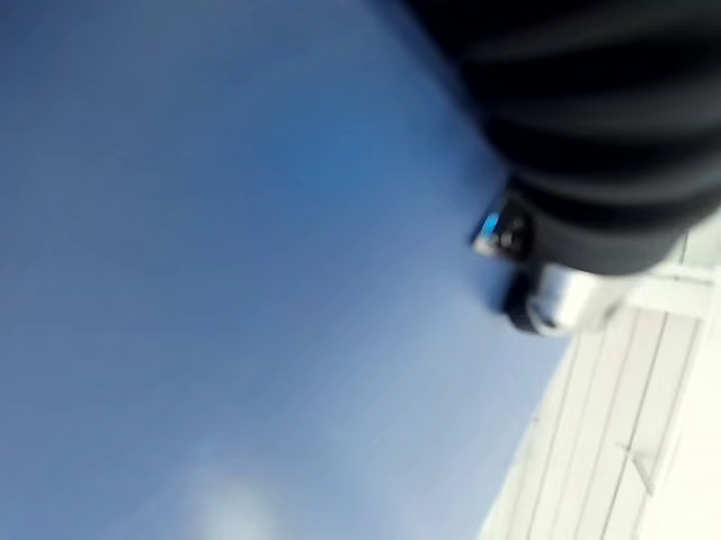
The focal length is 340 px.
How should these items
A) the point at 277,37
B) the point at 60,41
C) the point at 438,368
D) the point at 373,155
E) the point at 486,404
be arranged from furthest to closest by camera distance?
the point at 486,404, the point at 438,368, the point at 373,155, the point at 277,37, the point at 60,41

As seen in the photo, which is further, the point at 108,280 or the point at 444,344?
the point at 444,344

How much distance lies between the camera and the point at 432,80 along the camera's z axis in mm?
110

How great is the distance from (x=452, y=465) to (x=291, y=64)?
0.161 meters

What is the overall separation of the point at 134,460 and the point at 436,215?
0.356ft

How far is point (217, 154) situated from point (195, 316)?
37mm

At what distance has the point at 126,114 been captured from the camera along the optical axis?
0.214ft

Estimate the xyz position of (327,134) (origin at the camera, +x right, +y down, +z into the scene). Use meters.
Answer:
(-0.011, -0.039, 0.091)

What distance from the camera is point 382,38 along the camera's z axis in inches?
3.80

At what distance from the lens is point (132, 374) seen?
0.072m

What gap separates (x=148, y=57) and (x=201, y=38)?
12 millimetres

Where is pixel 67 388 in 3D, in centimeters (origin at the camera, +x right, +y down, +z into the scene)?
(-5.8, 2.1, 6.6)

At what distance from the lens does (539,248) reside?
0.483 ft

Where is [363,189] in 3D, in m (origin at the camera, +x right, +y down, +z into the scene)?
(-0.001, -0.027, 0.100)

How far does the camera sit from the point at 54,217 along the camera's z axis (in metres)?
0.060

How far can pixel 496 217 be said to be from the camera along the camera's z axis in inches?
5.52

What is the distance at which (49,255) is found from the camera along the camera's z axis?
0.200 ft

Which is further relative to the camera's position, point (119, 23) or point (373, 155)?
point (373, 155)

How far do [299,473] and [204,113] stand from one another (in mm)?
132

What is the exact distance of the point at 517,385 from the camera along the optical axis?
173mm

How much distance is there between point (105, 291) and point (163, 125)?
36mm

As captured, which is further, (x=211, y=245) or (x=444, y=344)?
(x=444, y=344)

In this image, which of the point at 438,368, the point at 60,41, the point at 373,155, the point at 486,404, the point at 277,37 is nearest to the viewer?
the point at 60,41
